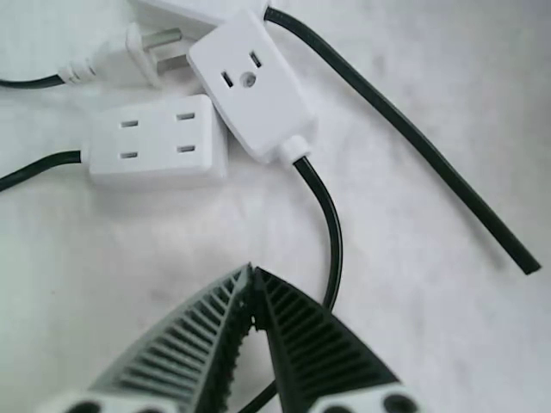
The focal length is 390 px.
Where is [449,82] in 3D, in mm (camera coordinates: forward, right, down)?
(144, 64, -46)

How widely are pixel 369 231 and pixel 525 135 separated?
0.207 feet

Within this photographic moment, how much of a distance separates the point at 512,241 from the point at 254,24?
0.375 ft

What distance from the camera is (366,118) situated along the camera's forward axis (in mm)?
148

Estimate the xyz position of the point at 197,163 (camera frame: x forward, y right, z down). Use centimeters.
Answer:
(13.3, -2.7, -1.5)

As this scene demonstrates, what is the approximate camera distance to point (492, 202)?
0.133m

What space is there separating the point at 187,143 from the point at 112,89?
0.064 meters

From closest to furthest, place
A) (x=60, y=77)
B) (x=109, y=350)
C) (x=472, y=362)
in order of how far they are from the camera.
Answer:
(x=472, y=362) → (x=109, y=350) → (x=60, y=77)

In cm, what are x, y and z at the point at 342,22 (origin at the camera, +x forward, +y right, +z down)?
(15.7, 2.7, -7.4)

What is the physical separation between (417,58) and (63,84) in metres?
0.154

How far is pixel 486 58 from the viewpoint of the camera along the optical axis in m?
0.143

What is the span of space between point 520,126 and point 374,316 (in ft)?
0.275

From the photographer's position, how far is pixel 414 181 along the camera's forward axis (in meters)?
0.140

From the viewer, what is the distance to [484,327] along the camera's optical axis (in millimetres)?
127

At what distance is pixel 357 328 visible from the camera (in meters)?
0.134

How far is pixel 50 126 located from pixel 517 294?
19.7cm

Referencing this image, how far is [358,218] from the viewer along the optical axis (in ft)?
0.463

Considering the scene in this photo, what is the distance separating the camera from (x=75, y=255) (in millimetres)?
160

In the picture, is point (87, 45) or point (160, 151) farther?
point (87, 45)

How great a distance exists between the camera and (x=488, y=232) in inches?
5.20

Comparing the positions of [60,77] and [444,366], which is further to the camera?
[60,77]

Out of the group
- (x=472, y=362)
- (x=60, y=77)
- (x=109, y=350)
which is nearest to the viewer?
(x=472, y=362)
